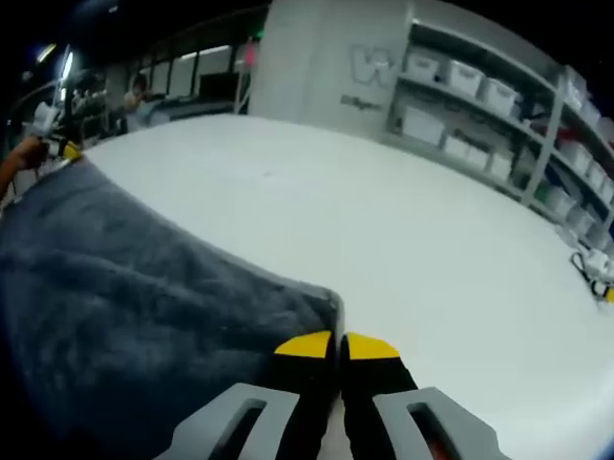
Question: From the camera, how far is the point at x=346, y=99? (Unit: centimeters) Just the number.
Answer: 243.5

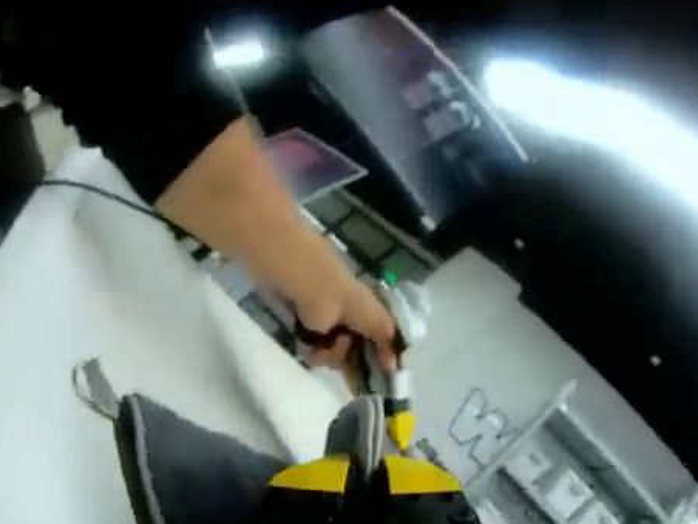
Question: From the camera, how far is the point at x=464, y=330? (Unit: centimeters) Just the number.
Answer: 308.5

